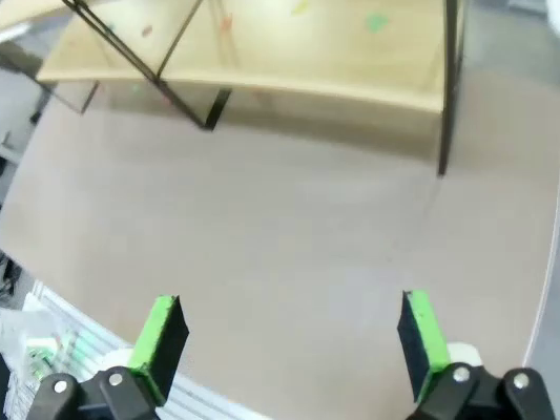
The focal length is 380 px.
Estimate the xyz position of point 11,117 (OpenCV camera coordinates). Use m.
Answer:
(-2.484, -0.858, 2.809)

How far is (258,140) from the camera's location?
2.032ft

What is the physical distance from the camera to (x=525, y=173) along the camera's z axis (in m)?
0.45

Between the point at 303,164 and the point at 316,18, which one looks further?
the point at 303,164

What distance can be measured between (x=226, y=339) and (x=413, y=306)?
1.509 ft

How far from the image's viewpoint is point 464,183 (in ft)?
1.58

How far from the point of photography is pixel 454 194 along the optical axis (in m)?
0.48

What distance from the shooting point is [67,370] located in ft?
2.56

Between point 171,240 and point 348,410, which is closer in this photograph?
point 348,410

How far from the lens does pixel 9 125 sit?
276.5 cm

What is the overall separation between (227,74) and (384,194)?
27.0cm

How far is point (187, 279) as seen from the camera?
58.4 centimetres

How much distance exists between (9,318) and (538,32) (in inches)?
87.92

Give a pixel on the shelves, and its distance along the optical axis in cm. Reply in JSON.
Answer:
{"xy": [299, 44], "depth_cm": 44.4}

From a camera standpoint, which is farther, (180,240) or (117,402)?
(180,240)

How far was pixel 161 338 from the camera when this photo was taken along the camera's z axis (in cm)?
11.3

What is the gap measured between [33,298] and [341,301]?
872 mm

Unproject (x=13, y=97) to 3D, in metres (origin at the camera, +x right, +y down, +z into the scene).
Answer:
(-2.598, -1.099, 2.933)
